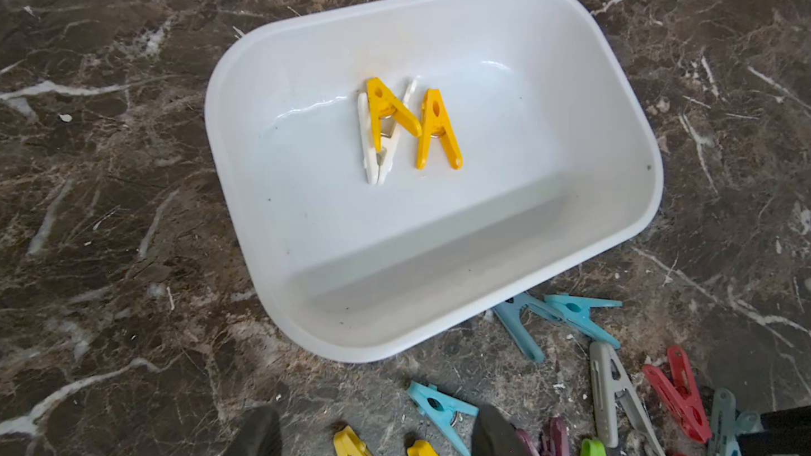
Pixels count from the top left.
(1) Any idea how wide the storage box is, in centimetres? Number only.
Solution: 16.2
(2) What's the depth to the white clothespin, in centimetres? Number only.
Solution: 24.2
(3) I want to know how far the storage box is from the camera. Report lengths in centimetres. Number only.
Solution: 24.1
